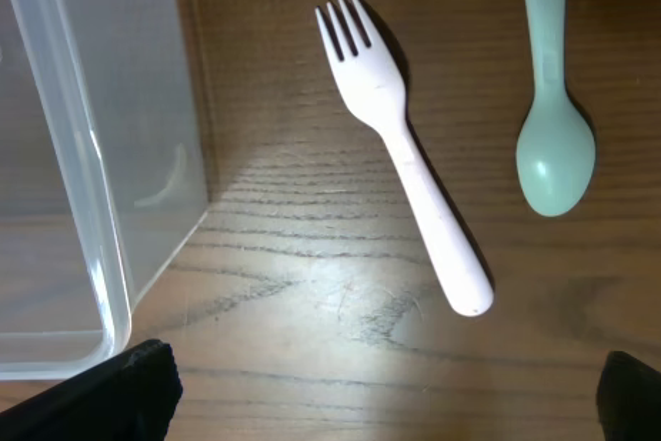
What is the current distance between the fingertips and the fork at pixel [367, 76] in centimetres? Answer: Roughly 12.9 cm
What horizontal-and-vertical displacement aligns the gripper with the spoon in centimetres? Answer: Right 7.3 cm and up 1.5 cm
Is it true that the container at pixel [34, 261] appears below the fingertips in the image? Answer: No
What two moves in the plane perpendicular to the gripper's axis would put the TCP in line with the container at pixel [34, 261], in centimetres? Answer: Left 17.6 cm and down 4.6 cm
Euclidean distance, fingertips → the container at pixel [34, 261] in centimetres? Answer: Roughly 22.2 cm
